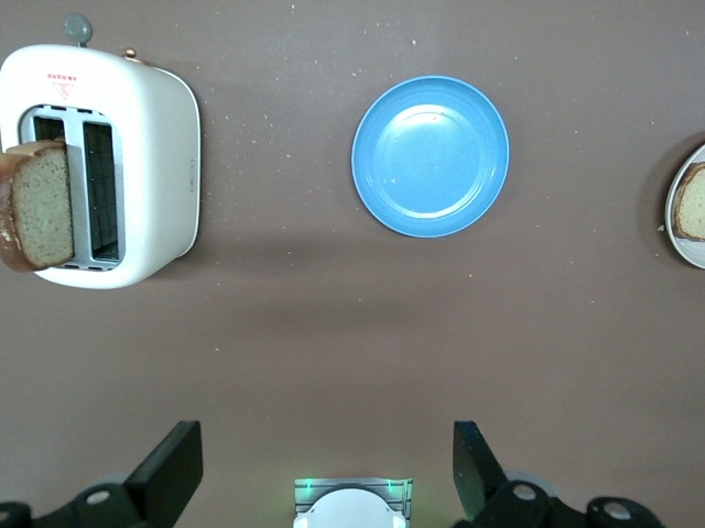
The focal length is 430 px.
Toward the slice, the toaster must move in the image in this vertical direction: down.
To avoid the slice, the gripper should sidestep right.
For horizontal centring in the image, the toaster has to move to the right.
